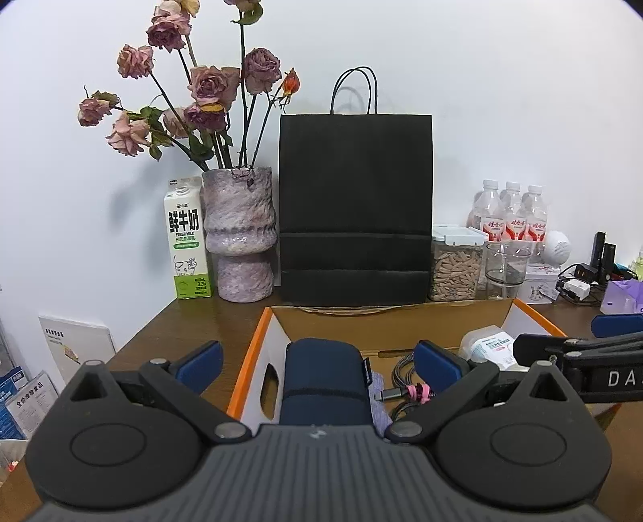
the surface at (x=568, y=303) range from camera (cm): 45.6
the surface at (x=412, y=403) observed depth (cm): 25.9
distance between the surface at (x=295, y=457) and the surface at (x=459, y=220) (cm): 62.2
